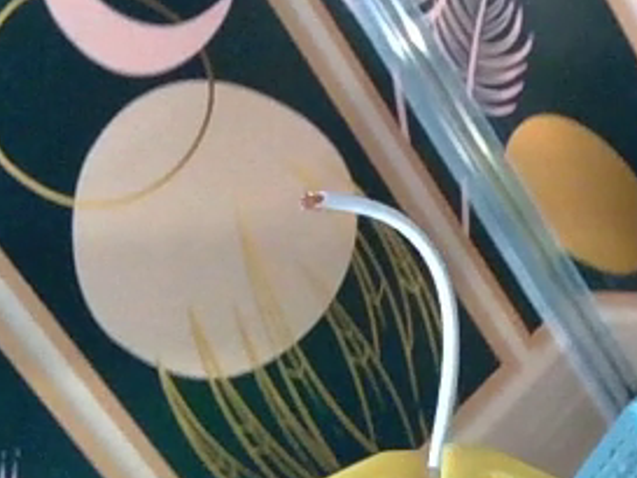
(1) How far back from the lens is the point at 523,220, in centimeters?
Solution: Approx. 91.4 cm
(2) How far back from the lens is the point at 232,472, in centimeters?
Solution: Approx. 80.9 cm
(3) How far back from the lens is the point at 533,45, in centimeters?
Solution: Approx. 76.5 cm
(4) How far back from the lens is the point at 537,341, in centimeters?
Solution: Approx. 94.8 cm
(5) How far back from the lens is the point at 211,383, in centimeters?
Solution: Approx. 80.3 cm
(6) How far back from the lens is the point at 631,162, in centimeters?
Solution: Approx. 76.1 cm
